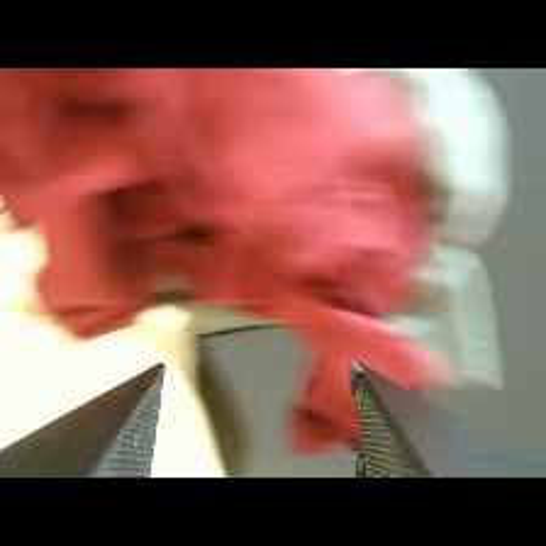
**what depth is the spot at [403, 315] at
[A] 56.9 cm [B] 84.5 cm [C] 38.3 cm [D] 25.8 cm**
C

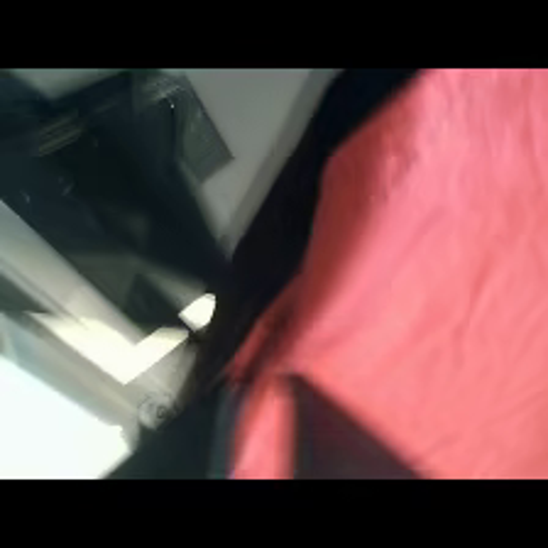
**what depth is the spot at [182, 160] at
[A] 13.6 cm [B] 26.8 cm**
A

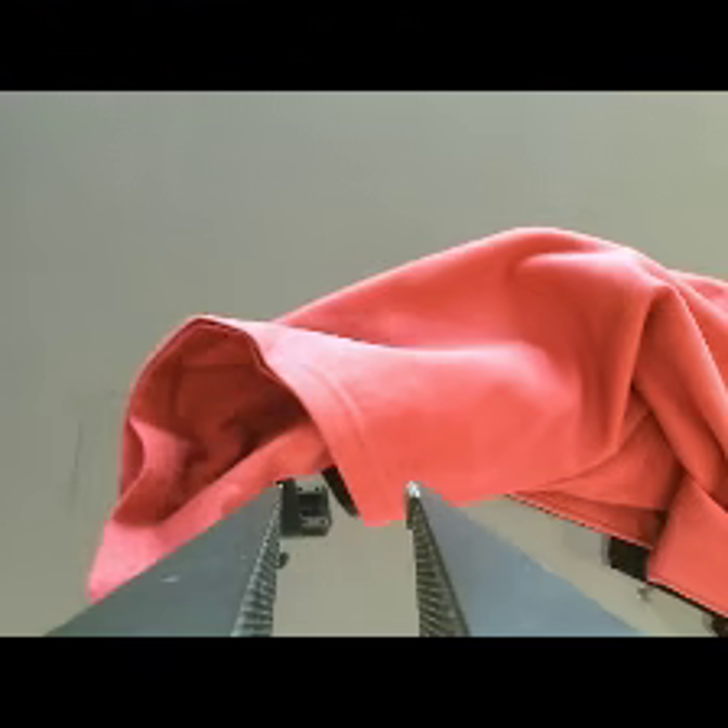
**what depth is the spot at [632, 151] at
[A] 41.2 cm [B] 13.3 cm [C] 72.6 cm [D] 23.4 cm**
A

